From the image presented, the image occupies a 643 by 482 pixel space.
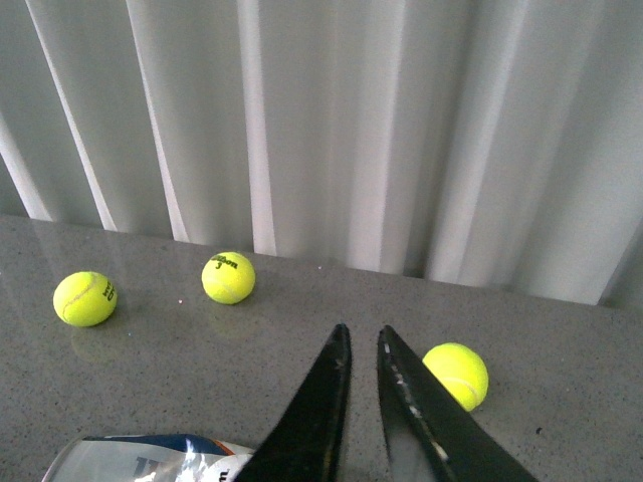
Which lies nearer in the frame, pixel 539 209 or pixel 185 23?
pixel 185 23

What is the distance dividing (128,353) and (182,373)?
76mm

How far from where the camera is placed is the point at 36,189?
2.195 ft

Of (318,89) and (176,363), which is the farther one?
(318,89)

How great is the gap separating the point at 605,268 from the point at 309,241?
1.382 ft

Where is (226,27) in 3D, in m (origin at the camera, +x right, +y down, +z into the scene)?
(-0.119, -0.272, 0.495)

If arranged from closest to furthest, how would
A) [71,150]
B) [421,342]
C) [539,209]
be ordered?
1. [421,342]
2. [539,209]
3. [71,150]

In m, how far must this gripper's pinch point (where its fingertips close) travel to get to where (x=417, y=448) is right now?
0.035

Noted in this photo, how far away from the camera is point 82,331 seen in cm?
49.6

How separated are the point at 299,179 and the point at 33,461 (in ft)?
1.410

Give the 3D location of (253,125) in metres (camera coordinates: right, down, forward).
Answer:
(-0.089, -0.158, 0.522)

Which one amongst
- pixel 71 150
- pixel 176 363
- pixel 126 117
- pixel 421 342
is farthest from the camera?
pixel 71 150

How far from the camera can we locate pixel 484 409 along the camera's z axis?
0.420m

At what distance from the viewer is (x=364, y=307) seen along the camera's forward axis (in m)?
0.553

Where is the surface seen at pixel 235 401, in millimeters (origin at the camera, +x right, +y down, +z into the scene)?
(-91, 163, 419)

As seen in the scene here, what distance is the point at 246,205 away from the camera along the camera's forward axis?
640 millimetres

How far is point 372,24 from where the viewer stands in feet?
1.477

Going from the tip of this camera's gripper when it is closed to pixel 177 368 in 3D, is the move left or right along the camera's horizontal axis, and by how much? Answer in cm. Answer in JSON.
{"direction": "left", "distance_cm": 17.3}

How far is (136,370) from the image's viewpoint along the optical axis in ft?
1.473

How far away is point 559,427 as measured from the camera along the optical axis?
40.5 centimetres

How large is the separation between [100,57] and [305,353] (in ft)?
1.557

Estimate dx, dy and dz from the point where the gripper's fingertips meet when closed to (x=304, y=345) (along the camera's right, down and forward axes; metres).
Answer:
(-0.029, 0.099, 0.388)

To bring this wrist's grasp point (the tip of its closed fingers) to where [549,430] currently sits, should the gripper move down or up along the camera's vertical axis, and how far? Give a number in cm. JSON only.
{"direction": "down", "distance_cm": 16.5}

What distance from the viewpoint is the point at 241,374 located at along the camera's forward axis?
1.476 feet

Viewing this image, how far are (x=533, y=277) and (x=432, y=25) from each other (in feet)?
1.263

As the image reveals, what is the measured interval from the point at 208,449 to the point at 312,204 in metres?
0.379

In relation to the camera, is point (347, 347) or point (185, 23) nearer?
point (347, 347)
